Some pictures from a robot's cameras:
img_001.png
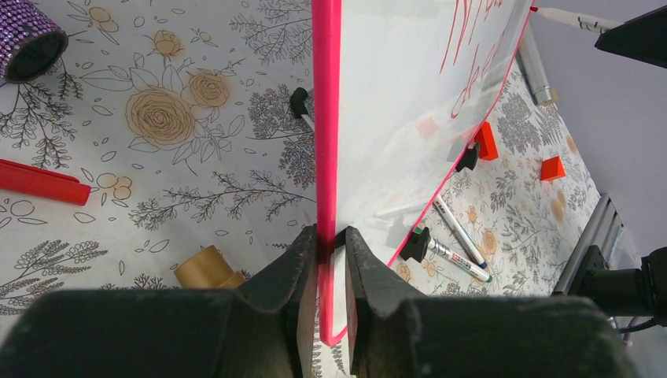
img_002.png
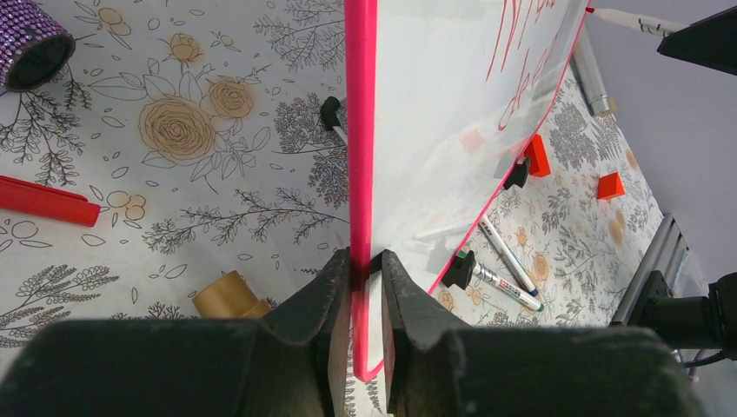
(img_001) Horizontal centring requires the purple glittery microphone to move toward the right.
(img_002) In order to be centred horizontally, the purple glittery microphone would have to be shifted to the right.
